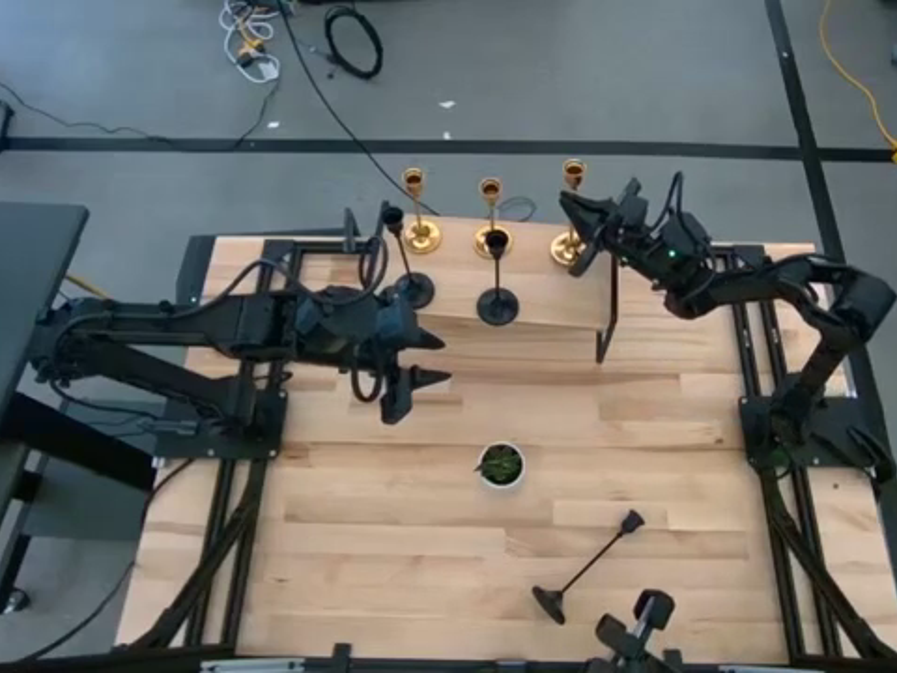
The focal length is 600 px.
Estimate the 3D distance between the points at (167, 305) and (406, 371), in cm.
28.0
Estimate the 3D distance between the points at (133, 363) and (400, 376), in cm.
36.1
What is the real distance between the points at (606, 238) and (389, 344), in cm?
38.9
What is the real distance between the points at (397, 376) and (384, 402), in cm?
3.6
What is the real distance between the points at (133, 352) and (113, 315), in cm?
14.1
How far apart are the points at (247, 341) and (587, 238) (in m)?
0.515
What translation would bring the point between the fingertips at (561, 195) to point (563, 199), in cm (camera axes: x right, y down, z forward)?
0.2, 0.8, -0.7
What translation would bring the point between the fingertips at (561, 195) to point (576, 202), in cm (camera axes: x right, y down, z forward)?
2.3, 1.2, -0.4
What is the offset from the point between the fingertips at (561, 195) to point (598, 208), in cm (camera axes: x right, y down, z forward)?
5.6, 2.4, -1.5
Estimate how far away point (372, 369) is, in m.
0.748
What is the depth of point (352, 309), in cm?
64.9
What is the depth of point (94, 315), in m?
0.657
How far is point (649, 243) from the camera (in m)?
0.903
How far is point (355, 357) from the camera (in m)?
0.724
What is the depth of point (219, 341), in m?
0.651
